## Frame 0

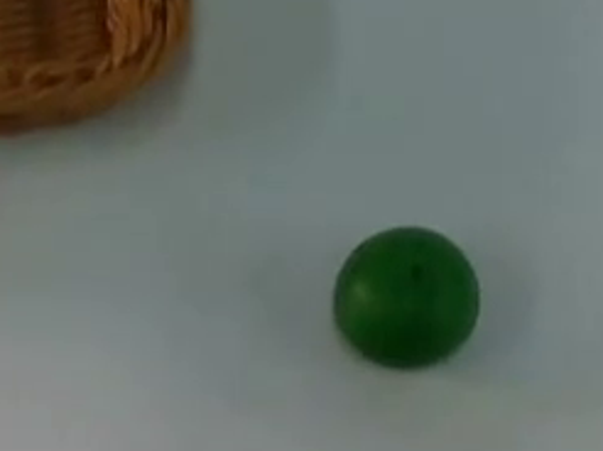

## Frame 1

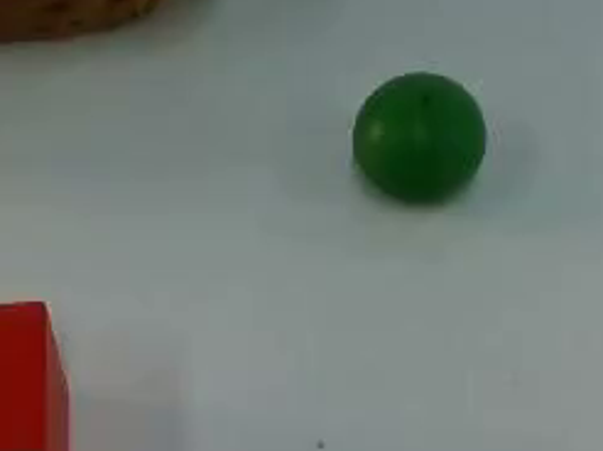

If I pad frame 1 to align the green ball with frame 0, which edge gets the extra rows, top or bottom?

Top

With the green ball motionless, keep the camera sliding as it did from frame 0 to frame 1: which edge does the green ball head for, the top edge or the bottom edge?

The top edge

